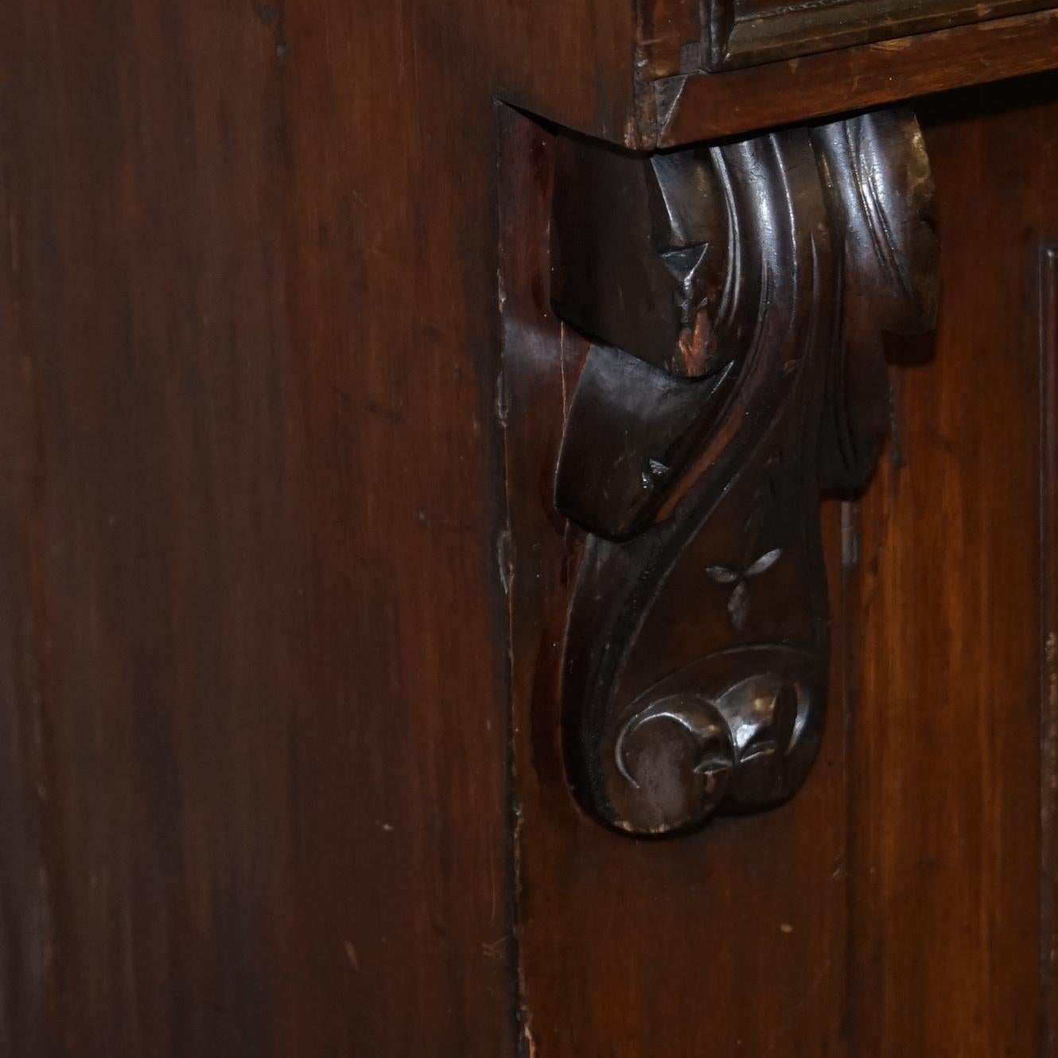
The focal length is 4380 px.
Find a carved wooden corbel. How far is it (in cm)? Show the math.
Location: (720, 444)
Endpoints: (655, 832), (774, 136)
Apparent size = sqrt((774 - 655)^2 + (832 - 136)^2) = 706 px
Real size: about 19.9 cm
Distance = focal length * real size / apparent size = 4380 * 19.9 / 706 = 123.5 cm
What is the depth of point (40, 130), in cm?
143.6
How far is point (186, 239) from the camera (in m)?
1.367
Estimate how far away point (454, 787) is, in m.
1.300
